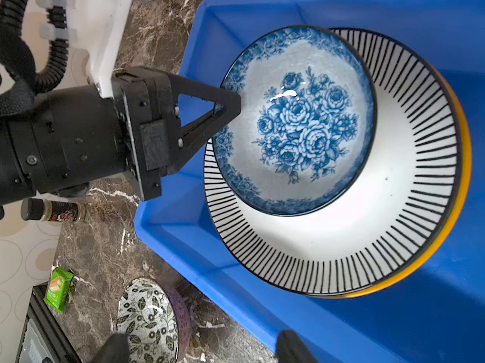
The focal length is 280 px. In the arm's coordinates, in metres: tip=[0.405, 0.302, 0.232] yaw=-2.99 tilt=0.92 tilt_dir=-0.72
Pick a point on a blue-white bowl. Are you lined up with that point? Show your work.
Blue-white bowl: pixel (291, 151)
Spot straight below the gripper: (333, 289)
Error right in the image ≈ -0.017 m
Error up in the image ≈ 0.099 m
Image right, in the arm's axes = (cos(yaw), sin(yaw)) = (cos(-2.99), sin(-2.99)) = (-0.989, -0.151)
Image up, in the arm's axes = (-sin(yaw), cos(yaw)) = (0.151, -0.989)
Move = error right × image right + error up × image up = -0.017 × (-0.989, -0.151) + 0.099 × (0.151, -0.989) = (0.032, -0.095) m
New position = tip + move = (0.405, 0.302) + (0.032, -0.095) = (0.437, 0.207) m
Distance to move = √(0.032² + (-0.095)²) = 0.100 m
Lined up (within 0.02 m)? 0.100 ≥ 0.02, so no
